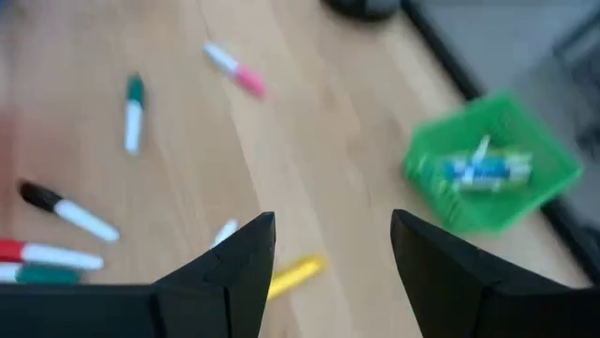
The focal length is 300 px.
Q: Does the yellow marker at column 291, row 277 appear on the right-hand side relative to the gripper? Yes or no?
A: No.
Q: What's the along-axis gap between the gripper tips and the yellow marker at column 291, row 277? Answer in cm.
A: Approx. 10.2 centimetres.
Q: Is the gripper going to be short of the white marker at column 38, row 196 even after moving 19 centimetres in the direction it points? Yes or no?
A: No.
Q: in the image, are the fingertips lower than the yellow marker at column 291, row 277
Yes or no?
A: No.
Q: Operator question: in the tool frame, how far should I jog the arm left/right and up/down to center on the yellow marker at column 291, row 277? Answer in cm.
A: Left 1.9 centimetres, down 11.1 centimetres.
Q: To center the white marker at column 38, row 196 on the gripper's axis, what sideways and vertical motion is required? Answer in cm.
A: Left 21.6 centimetres, down 4.6 centimetres.
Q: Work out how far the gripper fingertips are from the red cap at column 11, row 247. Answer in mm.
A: Approx. 245 millimetres.
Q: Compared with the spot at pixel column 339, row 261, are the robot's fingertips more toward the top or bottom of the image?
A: Top.
